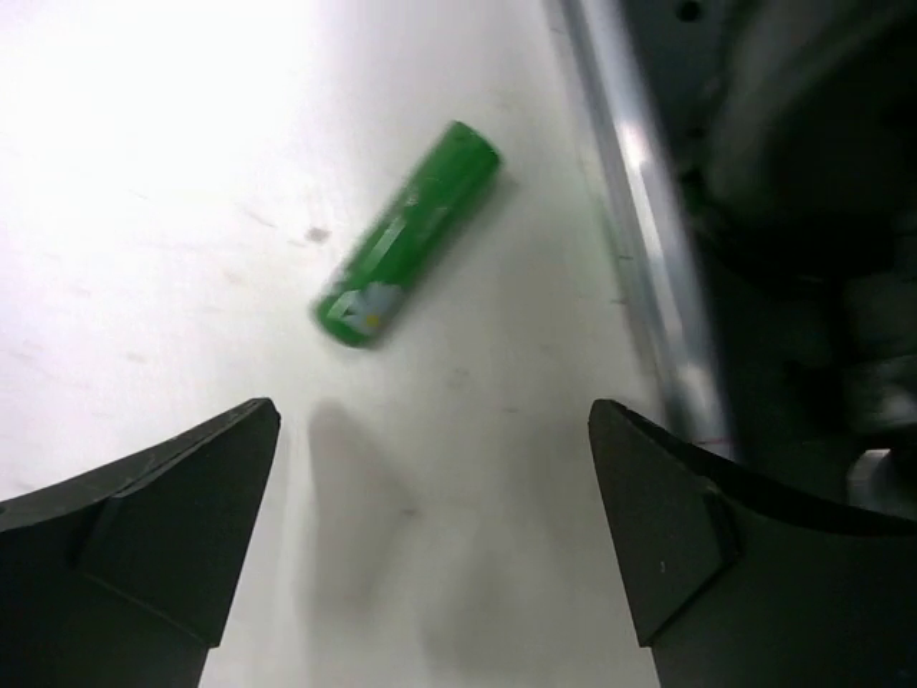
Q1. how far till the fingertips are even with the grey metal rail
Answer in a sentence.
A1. Depth-wise, along the approach, the grey metal rail lies in front of the fingers by 3.7 cm.

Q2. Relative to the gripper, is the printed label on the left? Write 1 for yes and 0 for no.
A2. 1

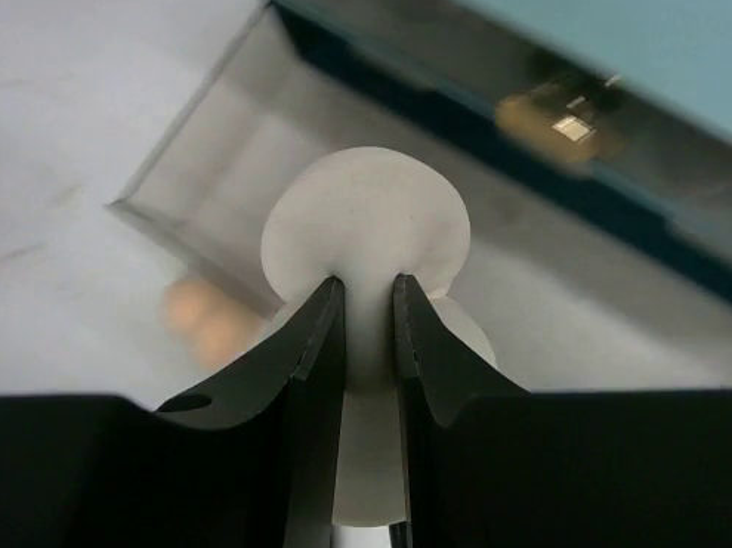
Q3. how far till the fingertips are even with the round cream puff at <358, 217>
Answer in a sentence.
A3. Depth-wise, along the approach, the round cream puff at <358, 217> lies in front of the fingers by 1.3 cm.

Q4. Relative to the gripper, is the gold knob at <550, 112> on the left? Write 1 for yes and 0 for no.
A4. 0

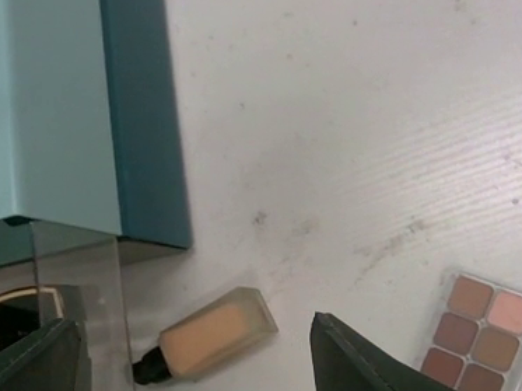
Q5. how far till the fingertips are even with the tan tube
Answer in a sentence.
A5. Depth-wise, along the approach, the tan tube lies in front of the fingers by 9.9 cm.

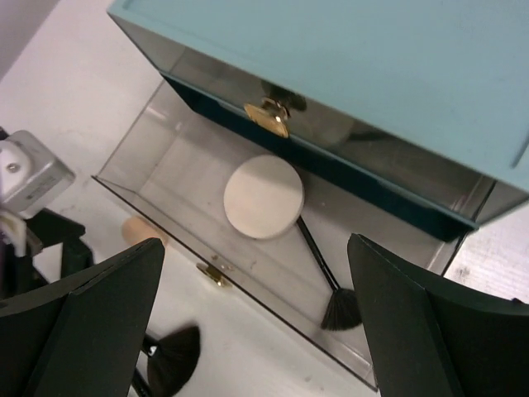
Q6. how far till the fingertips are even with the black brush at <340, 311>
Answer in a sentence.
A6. Depth-wise, along the approach, the black brush at <340, 311> lies in front of the fingers by 3.5 cm.

